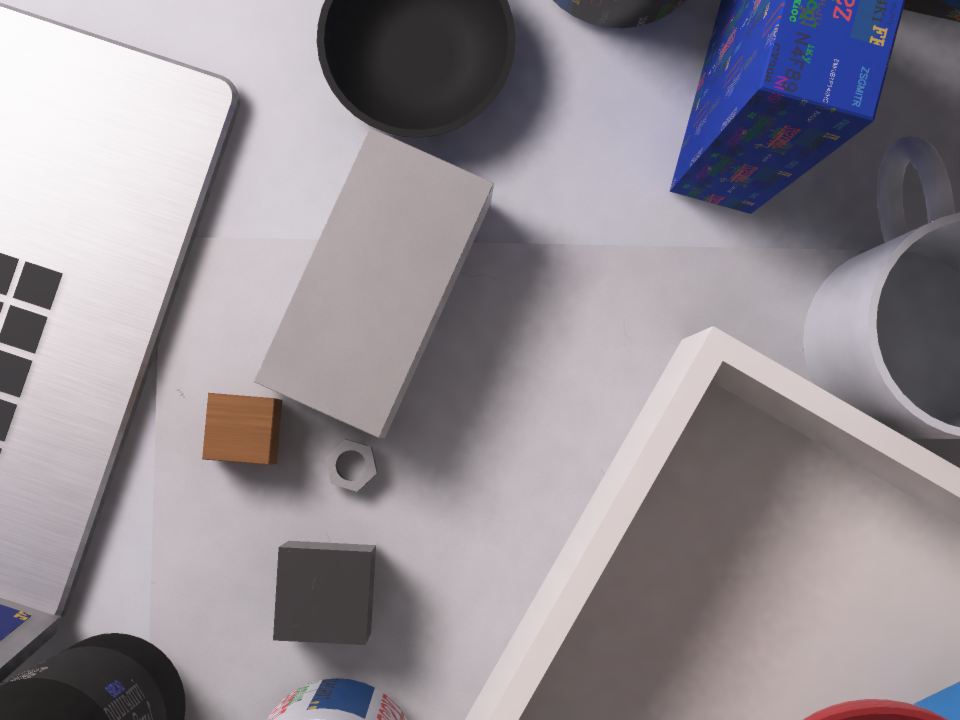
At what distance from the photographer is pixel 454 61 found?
623mm

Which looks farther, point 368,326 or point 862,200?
point 862,200

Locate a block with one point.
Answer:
[376,284]

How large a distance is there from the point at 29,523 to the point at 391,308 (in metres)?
0.176

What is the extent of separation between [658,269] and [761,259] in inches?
1.73

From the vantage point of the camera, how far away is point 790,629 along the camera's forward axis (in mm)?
613

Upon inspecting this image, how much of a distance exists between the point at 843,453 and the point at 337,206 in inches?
9.04

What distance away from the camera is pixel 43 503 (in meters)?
0.602

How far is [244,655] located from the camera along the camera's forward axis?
612 mm

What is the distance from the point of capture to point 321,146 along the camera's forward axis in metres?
0.624

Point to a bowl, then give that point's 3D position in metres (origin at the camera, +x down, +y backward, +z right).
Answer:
(416, 60), at (-0.127, -0.623, -0.027)

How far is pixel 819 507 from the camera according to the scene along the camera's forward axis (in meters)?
0.616

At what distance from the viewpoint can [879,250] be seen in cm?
55.9

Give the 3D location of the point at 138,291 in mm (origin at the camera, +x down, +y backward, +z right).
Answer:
(-28, -608, -141)

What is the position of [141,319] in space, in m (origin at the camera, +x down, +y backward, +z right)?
(-0.017, -0.607, -0.140)

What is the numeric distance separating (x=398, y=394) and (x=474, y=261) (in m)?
0.081

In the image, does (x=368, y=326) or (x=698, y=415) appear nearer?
(x=368, y=326)

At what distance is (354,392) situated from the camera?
0.569 metres
